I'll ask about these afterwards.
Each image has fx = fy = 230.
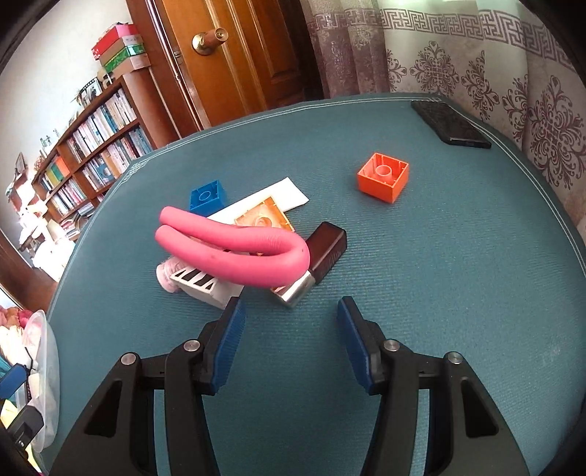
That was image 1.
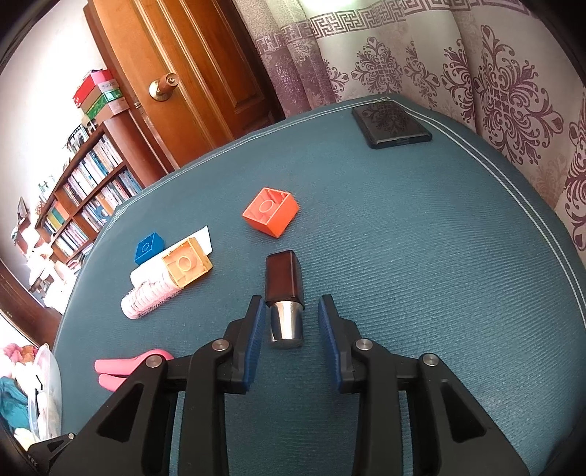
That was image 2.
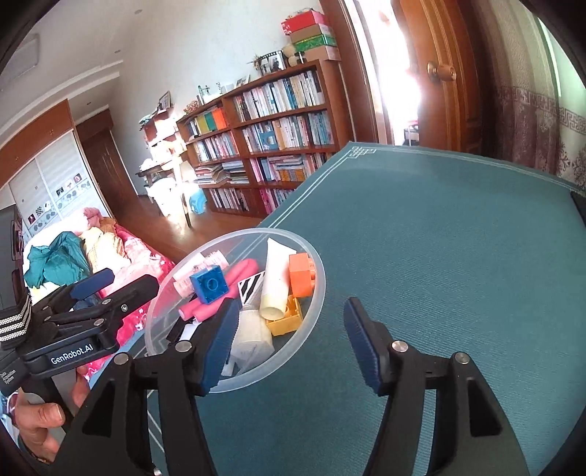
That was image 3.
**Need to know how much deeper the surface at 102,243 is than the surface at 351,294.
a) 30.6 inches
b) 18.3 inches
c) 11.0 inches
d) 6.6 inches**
a

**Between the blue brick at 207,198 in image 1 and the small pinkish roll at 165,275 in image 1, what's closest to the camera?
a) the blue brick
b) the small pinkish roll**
b

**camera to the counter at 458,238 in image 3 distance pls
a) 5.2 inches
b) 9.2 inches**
b

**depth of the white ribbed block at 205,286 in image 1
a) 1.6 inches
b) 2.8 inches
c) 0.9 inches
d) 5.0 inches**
d

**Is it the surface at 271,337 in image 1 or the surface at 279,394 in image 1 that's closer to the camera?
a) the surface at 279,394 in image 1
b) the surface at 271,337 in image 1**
a

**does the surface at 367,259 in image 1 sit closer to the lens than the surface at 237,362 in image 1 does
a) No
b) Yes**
a

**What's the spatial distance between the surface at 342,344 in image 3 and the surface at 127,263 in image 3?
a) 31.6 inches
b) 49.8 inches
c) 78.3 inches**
b

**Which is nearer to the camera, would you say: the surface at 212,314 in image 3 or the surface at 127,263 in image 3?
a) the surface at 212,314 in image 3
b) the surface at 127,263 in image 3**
a

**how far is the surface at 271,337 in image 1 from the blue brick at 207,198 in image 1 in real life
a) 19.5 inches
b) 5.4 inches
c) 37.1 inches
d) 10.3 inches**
b

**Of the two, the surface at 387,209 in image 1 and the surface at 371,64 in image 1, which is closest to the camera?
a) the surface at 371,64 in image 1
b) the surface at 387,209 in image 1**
b

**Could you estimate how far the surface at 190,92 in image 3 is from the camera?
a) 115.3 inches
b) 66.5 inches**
b

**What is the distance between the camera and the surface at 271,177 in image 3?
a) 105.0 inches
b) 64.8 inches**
b

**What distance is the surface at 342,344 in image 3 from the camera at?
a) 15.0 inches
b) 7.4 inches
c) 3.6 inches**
b

